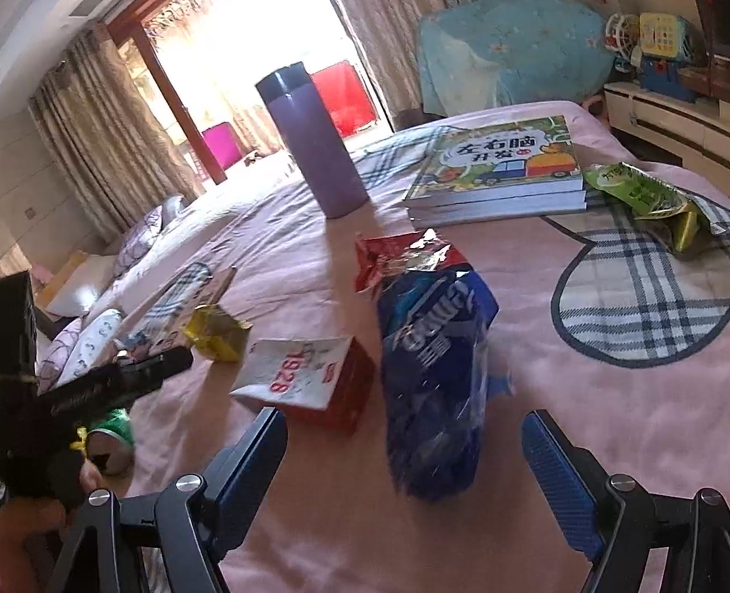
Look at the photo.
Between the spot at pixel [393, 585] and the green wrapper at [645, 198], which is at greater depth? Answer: The green wrapper at [645, 198]
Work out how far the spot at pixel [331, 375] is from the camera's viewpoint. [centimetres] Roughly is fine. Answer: 17 cm
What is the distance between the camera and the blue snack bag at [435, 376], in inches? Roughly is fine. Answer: 5 in
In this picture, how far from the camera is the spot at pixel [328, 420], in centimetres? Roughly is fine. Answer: 17 cm
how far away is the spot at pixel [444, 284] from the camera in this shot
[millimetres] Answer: 150 mm
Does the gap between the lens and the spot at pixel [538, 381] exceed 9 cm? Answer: Yes
